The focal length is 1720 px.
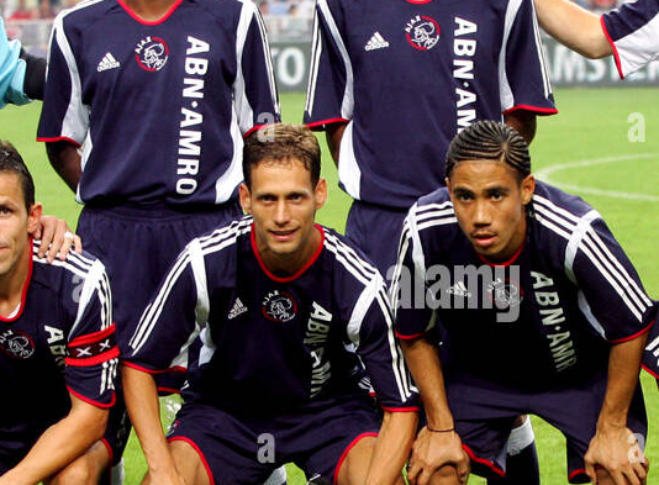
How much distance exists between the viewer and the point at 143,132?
18.8ft

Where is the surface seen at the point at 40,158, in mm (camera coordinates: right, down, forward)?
(-3163, -911, 19226)

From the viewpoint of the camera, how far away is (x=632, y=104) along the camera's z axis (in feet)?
77.0

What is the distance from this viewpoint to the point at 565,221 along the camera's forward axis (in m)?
4.84

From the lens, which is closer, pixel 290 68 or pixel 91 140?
pixel 91 140

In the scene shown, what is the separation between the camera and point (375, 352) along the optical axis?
5.05m

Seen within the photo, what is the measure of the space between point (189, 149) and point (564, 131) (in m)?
15.0

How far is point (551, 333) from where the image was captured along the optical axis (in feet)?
16.4

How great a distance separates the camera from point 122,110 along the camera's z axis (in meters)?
5.78

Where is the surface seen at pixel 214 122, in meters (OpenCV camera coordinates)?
(-0.38, -0.39, 5.77)

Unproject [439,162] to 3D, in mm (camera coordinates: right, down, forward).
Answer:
(354, -257, 5518)

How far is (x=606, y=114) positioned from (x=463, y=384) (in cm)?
1754

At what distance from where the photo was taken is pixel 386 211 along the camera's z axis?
556cm

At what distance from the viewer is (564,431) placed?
5036 millimetres

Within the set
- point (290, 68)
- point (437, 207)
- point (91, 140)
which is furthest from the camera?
point (290, 68)

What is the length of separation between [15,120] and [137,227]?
17.5 m

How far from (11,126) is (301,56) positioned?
4.37 meters

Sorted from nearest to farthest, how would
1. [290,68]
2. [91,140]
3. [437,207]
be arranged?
1. [437,207]
2. [91,140]
3. [290,68]

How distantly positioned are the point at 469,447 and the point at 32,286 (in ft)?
4.50

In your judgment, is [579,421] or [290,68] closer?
[579,421]

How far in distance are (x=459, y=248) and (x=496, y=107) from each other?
2.77 ft

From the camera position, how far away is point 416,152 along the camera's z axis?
5514 mm

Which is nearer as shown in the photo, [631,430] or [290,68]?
[631,430]
